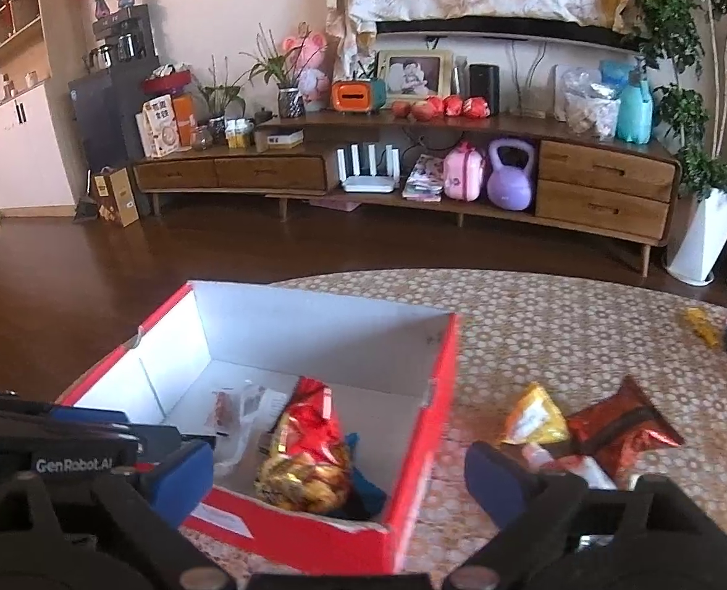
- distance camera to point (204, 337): 50.0 cm
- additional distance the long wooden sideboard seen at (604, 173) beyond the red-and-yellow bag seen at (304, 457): 114.0 cm
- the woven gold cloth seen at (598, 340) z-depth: 50.4 cm
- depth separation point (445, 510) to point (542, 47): 123.6 cm
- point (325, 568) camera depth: 27.4 cm
